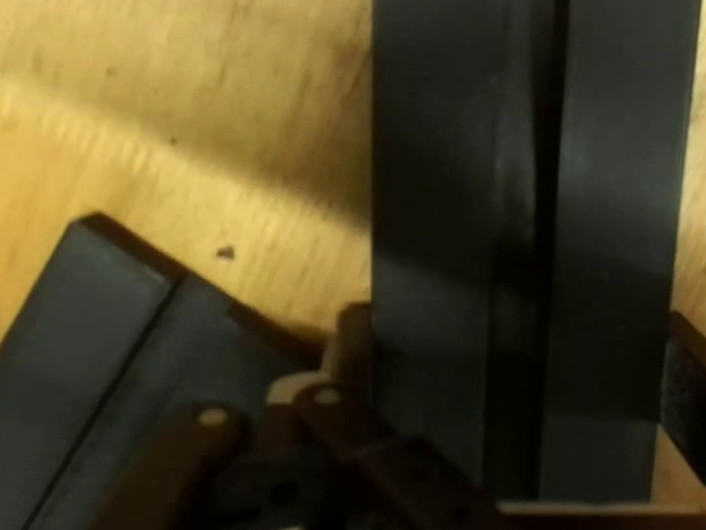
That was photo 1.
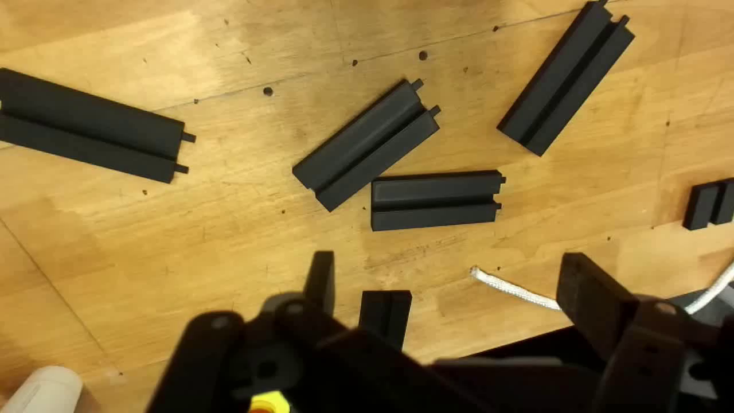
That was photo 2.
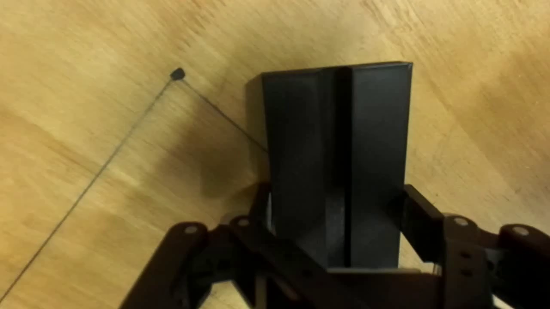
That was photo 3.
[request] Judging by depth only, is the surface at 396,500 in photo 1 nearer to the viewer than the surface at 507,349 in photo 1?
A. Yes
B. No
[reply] A. Yes
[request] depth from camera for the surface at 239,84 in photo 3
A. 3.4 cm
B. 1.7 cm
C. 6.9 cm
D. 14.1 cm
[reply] D. 14.1 cm
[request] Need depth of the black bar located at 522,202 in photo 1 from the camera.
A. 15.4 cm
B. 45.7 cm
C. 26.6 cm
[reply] A. 15.4 cm
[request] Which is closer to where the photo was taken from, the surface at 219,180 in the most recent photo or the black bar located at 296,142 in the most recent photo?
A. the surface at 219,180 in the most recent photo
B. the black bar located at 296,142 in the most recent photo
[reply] B. the black bar located at 296,142 in the most recent photo
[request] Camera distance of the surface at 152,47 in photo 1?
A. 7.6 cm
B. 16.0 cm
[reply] B. 16.0 cm
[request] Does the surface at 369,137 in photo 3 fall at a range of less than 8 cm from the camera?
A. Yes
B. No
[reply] B. No
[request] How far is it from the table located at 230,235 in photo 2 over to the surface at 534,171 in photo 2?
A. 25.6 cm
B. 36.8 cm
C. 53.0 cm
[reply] B. 36.8 cm
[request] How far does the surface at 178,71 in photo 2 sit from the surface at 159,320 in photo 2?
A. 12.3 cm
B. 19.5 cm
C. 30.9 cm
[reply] C. 30.9 cm
